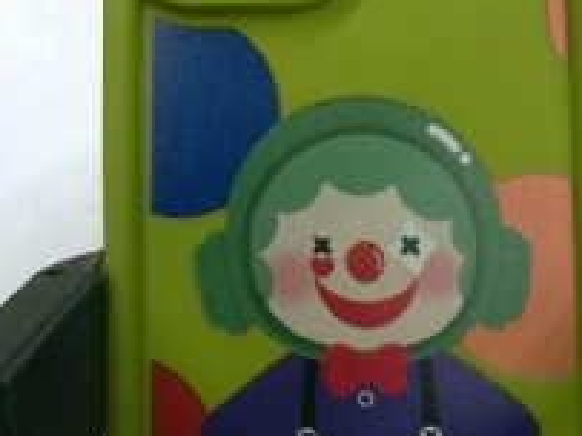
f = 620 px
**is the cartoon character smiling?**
Yes, it has a big smile.

**depth from camera for the point at (359,90)
[inches] Roughly is fine. Answer in a sentence.**
The camera sees the point at (359,90) at a depth of 3 inches.

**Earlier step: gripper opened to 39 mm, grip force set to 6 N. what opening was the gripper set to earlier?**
39 mm

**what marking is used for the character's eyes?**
small black crosses

**the depth at the clown at (362,256) in inches? Roughly is fine. Answer in a sentence.**
The distance from the camera to the clown at (362,256) comes out to 3 inches.

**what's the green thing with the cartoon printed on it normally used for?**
It looks like a phone case, which protects a phone from drops and scratches.

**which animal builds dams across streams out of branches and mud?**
Beavers build dams out of branches and mud.

